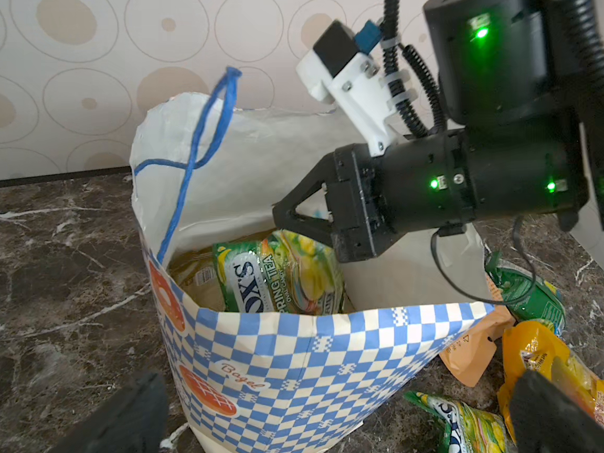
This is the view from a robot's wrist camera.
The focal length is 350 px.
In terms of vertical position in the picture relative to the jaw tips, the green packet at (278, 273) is further up.
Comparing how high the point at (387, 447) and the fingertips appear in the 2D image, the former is lower.
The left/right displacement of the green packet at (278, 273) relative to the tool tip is 6.4 cm left.
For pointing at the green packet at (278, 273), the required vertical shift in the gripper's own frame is down.
